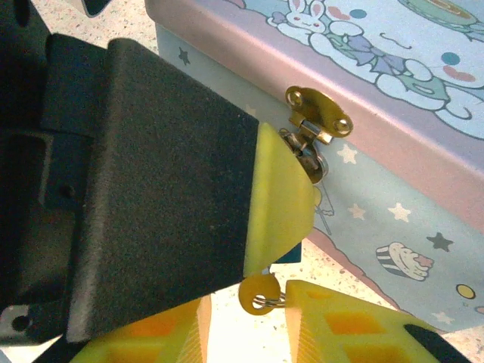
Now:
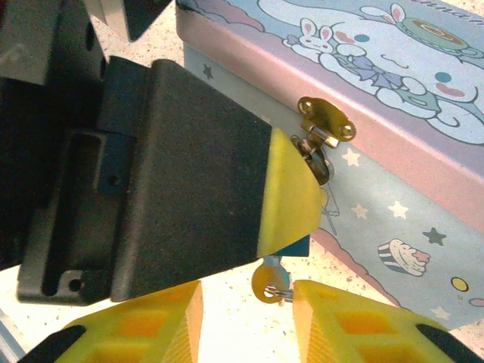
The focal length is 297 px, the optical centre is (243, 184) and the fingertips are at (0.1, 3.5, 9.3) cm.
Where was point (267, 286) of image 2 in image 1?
[255, 296]
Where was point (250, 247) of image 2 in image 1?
[235, 266]
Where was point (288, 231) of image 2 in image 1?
[279, 242]
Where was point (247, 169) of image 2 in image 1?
[230, 173]
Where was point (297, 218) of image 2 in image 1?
[289, 227]
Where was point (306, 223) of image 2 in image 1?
[299, 231]
